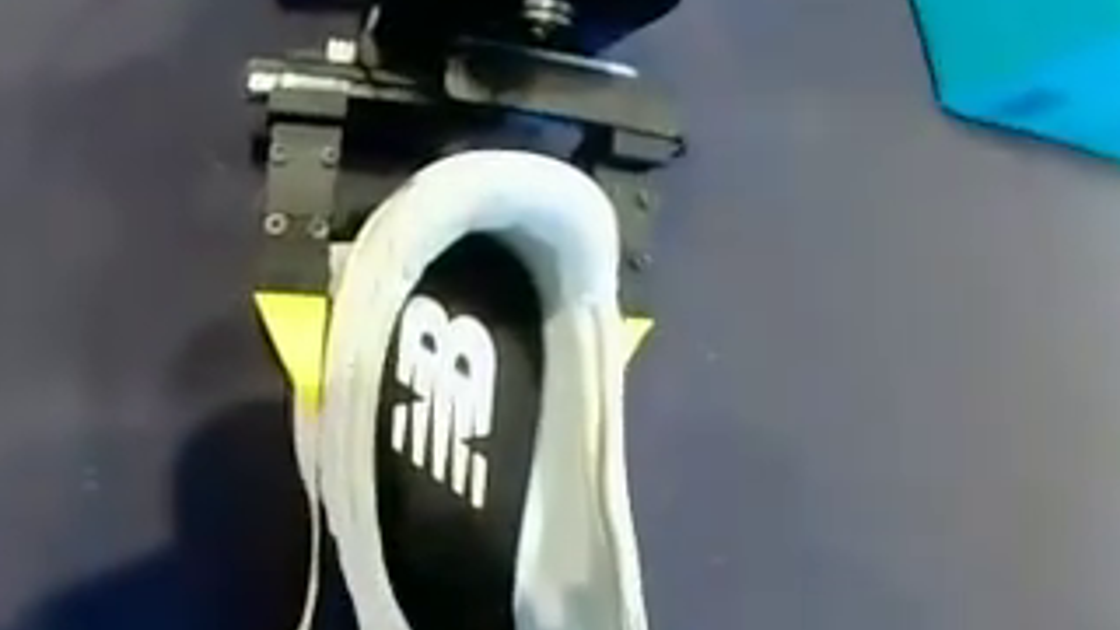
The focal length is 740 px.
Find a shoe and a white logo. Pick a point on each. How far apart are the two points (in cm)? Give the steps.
Shoe: pixel (463, 463), depth ≈ 21.9 cm
White logo: pixel (446, 358), depth ≈ 21.7 cm
Offset in the image plane ≈ 3.2 cm
Depth offset = 21.9 - 21.7 = 0.2 cm
Distance = sqrt(offset in the image plane^2 + depth offset^2) = sqrt(3.2^2 + 0.2^2) = 3.2 cm
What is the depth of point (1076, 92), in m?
0.284
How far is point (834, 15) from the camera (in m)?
0.320
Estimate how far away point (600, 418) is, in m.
0.180
